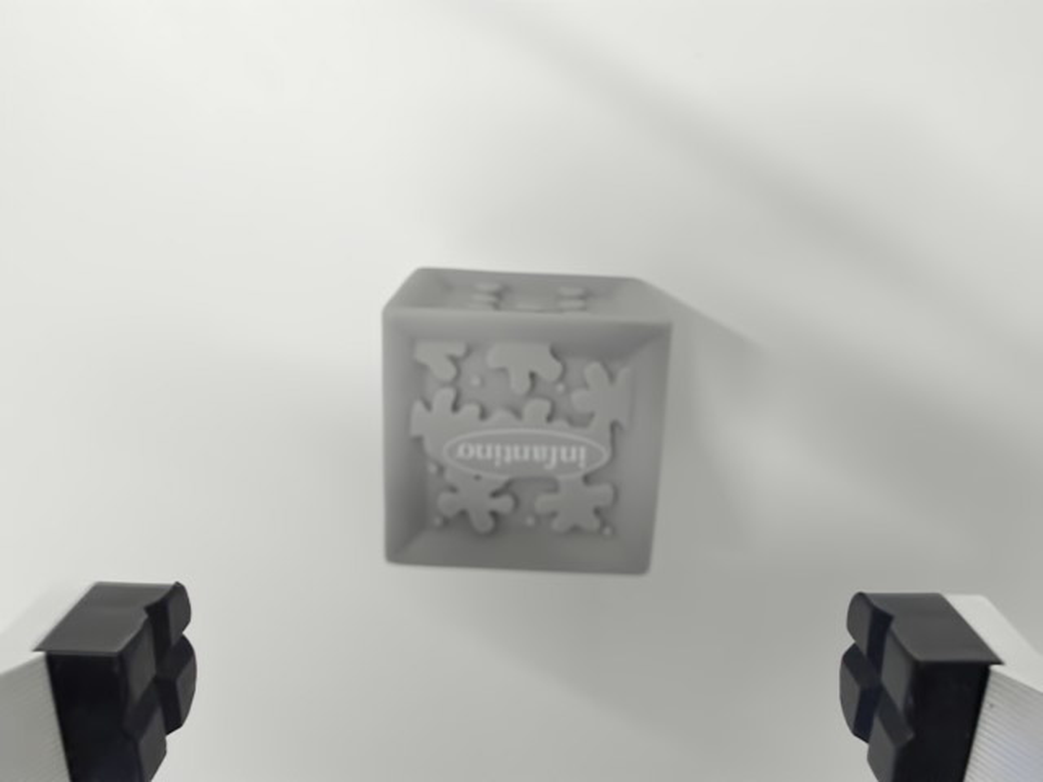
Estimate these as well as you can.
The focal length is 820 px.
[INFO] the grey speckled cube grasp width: 5.4 cm
